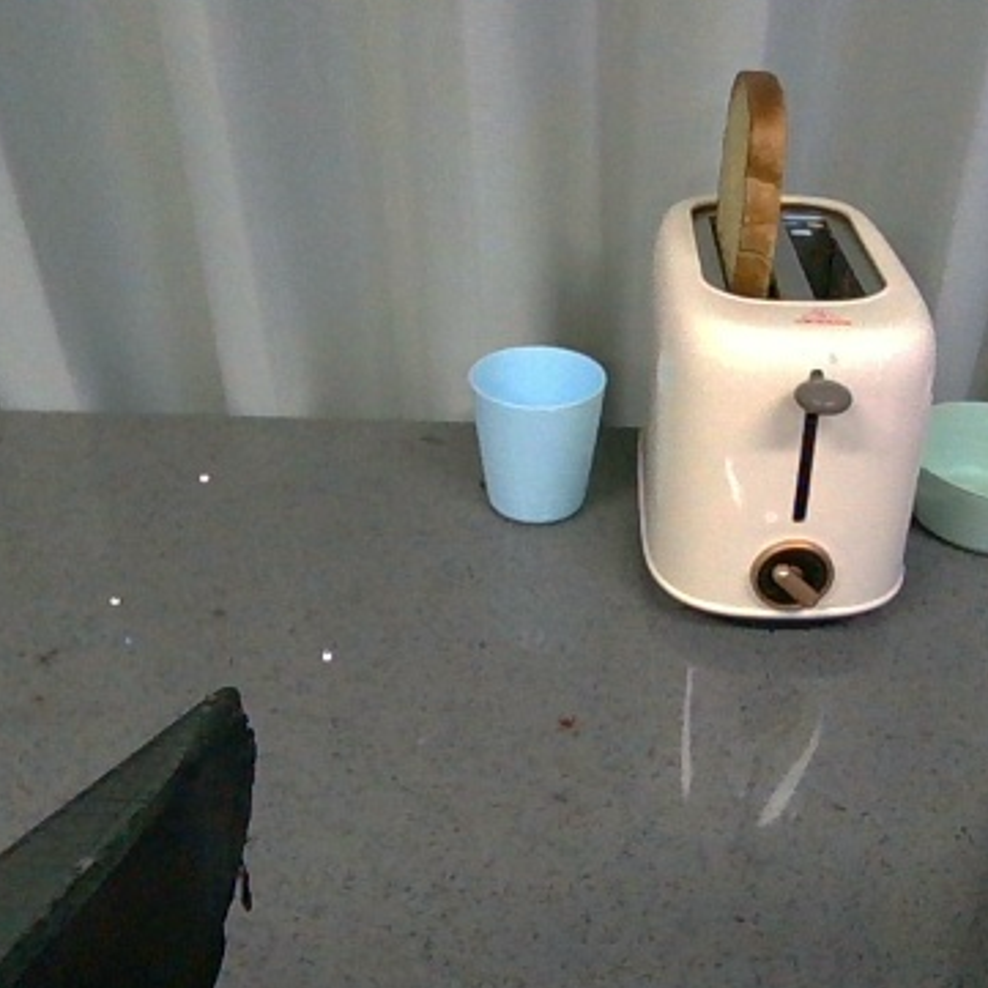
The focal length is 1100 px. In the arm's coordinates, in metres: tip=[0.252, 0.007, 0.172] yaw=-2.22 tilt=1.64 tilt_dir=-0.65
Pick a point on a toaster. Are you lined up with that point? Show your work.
Toaster: at (781, 444)
Going straight down, the gripper lands: below the picture
Gap right in the picture ≈ 0.078 m
Gap up in the picture ≈ 0.370 m
Picture right, in the arm's axes = (cos(yaw), sin(yaw)) = (cos(-2.22), sin(-2.22)) = (-0.605, -0.797)
Picture up, in the arm's axes = (-sin(yaw), cos(yaw)) = (0.797, -0.605)
Move = gap right × picture right + gap up × picture up = 0.078 × (-0.605, -0.797) + 0.370 × (0.797, -0.605) = (0.248, -0.286) m
Goal = tip + move = (0.252, 0.007) + (0.248, -0.286) = (0.500, -0.279) m
Distance to move = √(0.248² + (-0.286)²) = 0.379 m
Lined up (within 0.02 m)? 0.379 ≥ 0.02, so no
